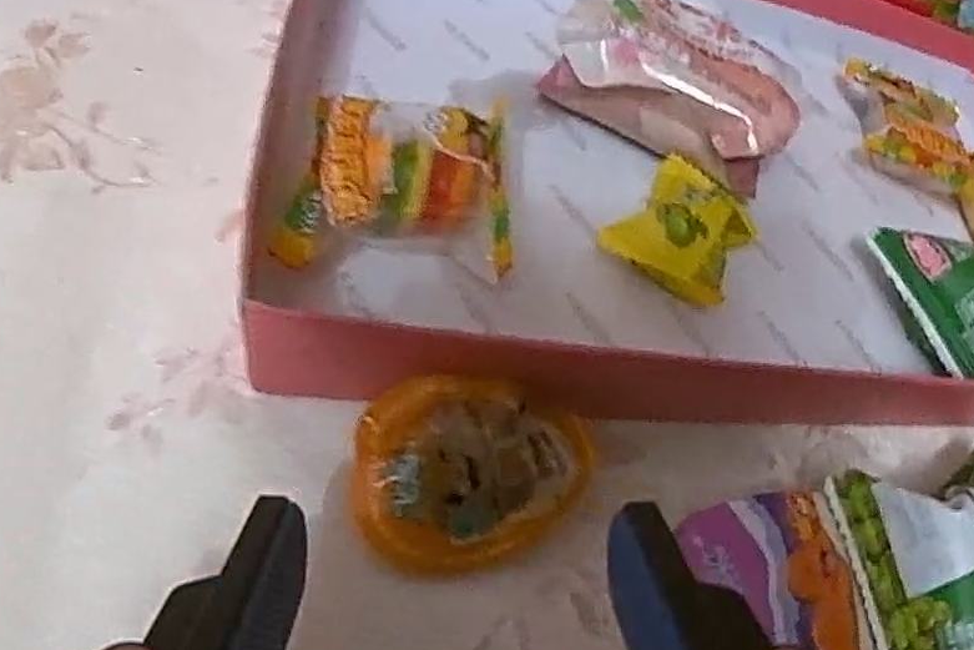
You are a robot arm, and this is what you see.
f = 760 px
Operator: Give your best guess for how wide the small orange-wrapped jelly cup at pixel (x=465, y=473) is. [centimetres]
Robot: 4.6 centimetres
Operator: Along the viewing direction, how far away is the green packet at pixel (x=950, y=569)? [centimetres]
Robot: 12.2 centimetres
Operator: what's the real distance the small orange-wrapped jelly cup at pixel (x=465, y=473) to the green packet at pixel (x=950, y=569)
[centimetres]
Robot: 10.0 centimetres
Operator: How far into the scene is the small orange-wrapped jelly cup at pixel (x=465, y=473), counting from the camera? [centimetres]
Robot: 13.7 centimetres
